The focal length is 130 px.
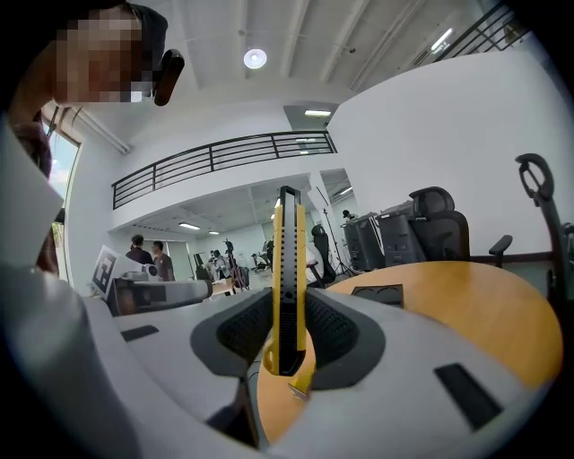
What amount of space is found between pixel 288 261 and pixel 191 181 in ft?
10.82

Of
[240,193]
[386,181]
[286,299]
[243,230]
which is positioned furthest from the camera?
[243,230]

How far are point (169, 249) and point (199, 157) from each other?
4.22 metres

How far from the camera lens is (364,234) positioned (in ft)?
7.46

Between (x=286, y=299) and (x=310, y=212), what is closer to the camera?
(x=286, y=299)

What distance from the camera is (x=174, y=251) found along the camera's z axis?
15.109 ft

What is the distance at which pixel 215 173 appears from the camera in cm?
260.0

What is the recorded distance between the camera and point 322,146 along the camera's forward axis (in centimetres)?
353.0

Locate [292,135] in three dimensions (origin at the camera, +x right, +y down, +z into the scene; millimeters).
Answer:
(106, -2495, 3347)

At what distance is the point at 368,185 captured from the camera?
2.68m

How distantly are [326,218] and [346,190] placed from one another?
11.489 feet

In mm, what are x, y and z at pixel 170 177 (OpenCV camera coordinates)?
(-2761, -1144, 2475)

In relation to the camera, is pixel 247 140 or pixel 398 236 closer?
pixel 398 236

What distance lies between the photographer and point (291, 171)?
3.01m

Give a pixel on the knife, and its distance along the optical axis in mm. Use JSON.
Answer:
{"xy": [288, 278], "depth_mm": 103}

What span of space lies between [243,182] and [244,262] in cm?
377.5

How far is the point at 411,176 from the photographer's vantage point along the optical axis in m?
1.71

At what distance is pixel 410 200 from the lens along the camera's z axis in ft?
6.05
